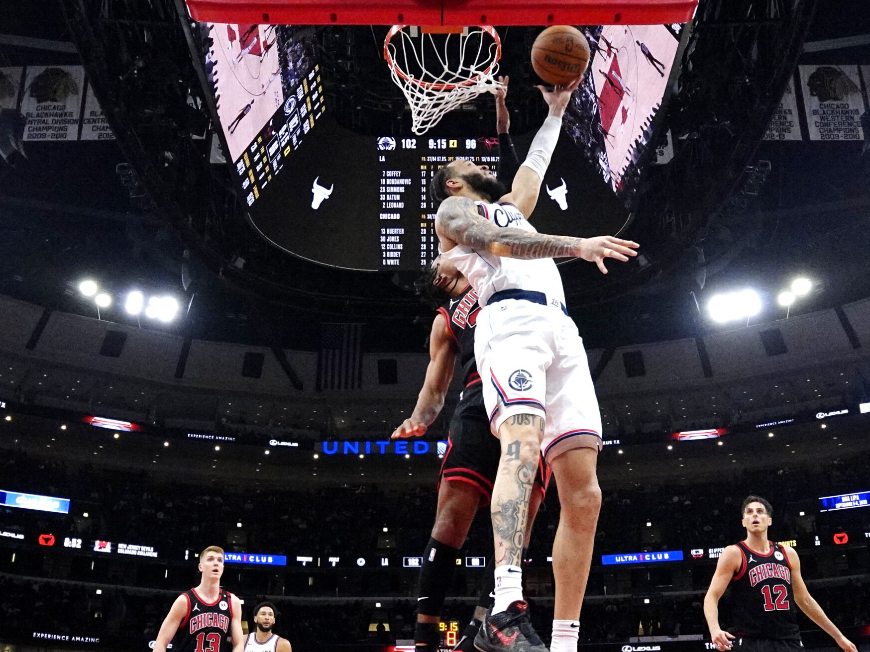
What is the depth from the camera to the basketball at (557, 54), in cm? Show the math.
Opposite edges: (552, 25), (552, 91)
Real span across the view: about 34.1 cm
Span in the image = 91 - 25 = 66 px
Focal length: about 910 px
Depth = focal length * real span / span in the image = 910 * 34.1 / 66 = 470.2 cm
